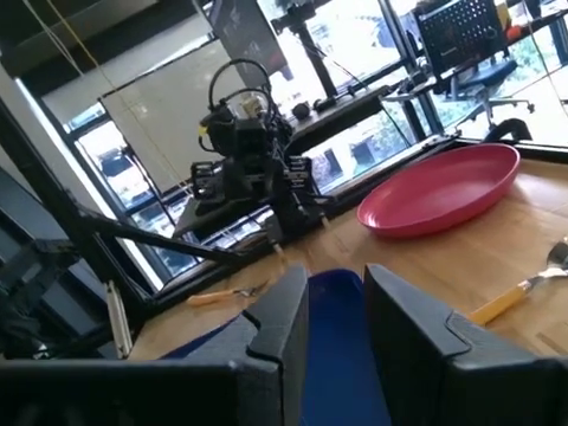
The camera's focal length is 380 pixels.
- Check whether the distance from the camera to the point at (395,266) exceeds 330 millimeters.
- Yep
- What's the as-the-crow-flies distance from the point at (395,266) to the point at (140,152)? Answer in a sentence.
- It's about 2926 millimeters.
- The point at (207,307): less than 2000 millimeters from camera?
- Yep
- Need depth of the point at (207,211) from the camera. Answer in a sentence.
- It's about 1149 millimeters away.
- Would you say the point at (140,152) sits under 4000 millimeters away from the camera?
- Yep
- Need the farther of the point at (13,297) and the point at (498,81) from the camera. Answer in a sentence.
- The point at (498,81) sits farther back.
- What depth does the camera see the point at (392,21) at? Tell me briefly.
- Looks like 3248 millimeters.
